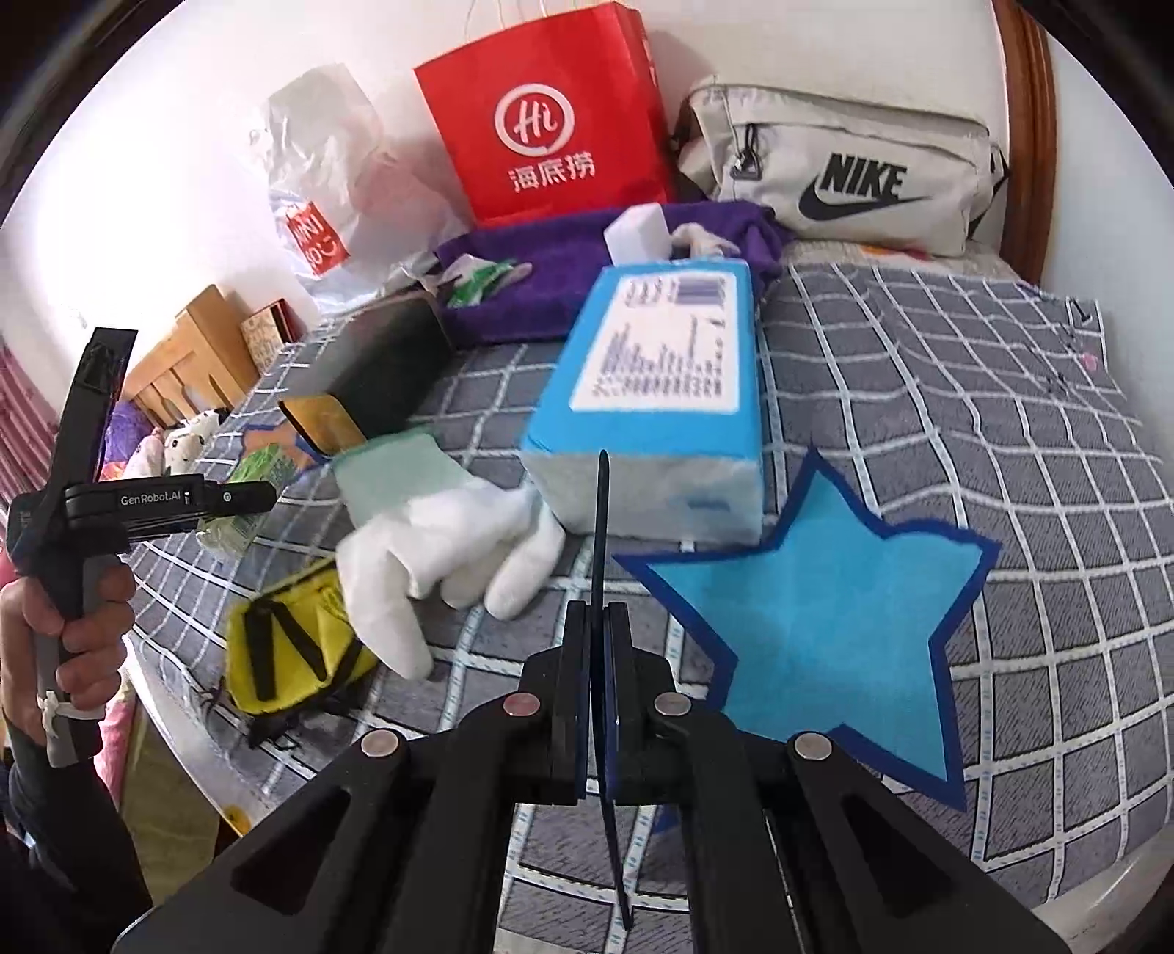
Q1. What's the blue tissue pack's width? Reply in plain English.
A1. 8.6 cm, roughly.

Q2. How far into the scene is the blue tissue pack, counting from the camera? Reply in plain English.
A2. I'd estimate 17.0 cm.

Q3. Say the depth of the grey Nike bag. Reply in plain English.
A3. Roughly 29.1 cm from the viewpoint.

